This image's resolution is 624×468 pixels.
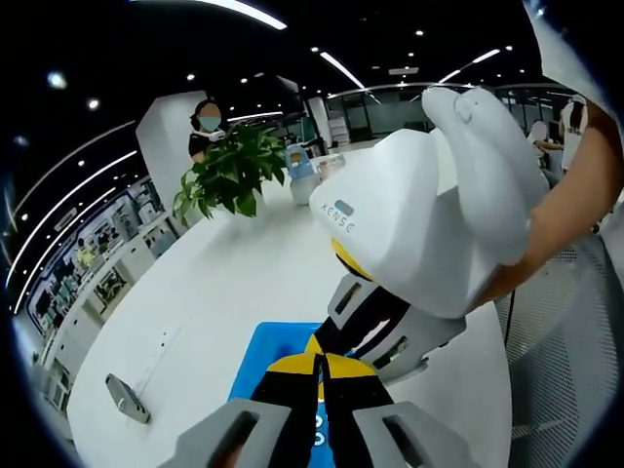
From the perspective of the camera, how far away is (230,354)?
27.0 cm

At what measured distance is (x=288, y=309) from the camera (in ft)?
1.059

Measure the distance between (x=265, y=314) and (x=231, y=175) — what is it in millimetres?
337

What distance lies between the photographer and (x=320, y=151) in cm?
186.5

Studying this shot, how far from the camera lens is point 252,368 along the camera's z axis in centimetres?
21.9

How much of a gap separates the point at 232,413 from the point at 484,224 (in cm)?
9.1

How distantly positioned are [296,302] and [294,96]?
202.3cm

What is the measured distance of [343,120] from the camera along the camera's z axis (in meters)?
4.682

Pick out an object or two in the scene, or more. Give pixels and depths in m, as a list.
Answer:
- potted plant (230,175): 0.439 m

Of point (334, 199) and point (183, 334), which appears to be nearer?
point (334, 199)

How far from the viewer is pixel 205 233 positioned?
30.39 inches

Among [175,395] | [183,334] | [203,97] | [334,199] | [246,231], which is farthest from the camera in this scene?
[203,97]

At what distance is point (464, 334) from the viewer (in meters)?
0.197

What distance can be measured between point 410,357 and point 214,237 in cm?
75.8

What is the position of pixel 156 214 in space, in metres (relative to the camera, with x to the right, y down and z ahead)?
(-2.541, -0.556, 2.358)

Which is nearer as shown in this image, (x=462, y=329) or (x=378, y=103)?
(x=462, y=329)

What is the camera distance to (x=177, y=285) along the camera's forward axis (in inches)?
19.31

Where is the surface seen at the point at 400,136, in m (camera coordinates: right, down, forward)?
(0.027, -0.038, 0.058)
